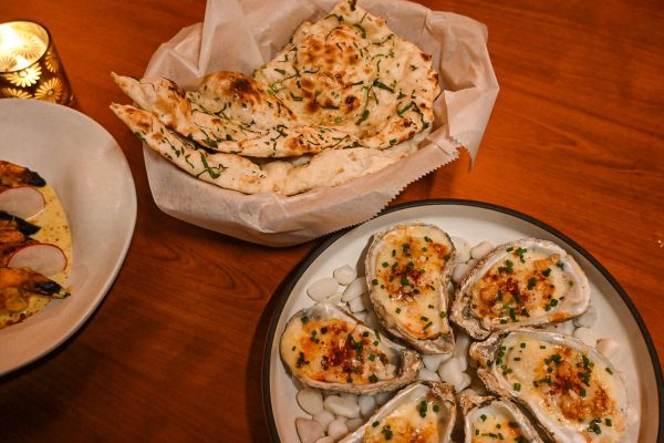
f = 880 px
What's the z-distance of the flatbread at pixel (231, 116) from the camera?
Approx. 64 cm

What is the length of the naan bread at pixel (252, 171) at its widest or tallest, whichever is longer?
Approx. 20 cm

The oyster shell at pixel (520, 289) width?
Approx. 6 cm

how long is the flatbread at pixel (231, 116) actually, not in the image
Approx. 18 cm

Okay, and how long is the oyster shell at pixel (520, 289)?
Approx. 9 cm

